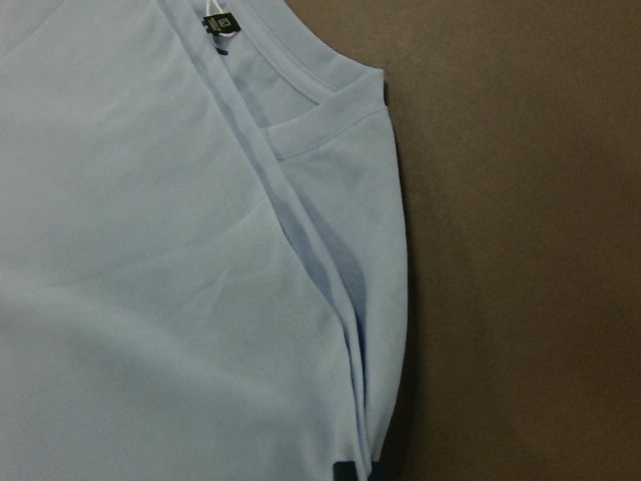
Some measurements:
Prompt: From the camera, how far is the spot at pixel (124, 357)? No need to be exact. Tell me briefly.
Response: 217 mm from the camera.

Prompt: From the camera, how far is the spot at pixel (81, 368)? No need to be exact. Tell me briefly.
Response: 224 mm from the camera.

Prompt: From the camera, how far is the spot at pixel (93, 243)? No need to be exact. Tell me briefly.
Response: 240 mm from the camera.

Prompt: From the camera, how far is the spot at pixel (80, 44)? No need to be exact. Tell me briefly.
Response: 281 mm from the camera.

